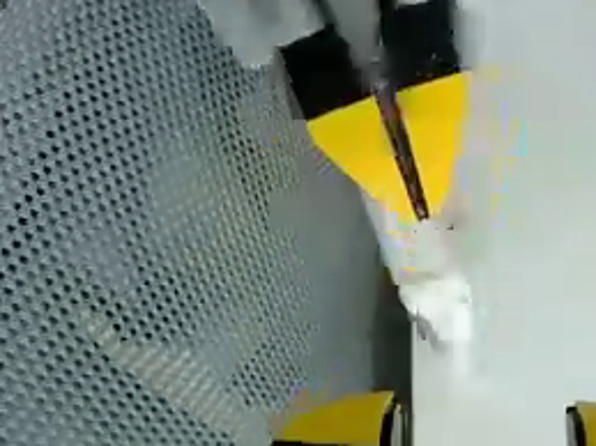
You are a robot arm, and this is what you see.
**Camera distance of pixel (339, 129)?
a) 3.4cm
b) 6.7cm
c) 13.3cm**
c)

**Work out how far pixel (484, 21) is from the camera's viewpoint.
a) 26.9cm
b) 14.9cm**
a)

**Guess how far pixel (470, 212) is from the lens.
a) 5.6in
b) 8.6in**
b)

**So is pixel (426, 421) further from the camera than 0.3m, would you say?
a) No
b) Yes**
a)

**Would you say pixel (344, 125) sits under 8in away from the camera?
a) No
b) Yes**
b)

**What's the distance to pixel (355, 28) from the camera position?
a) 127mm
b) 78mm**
a)

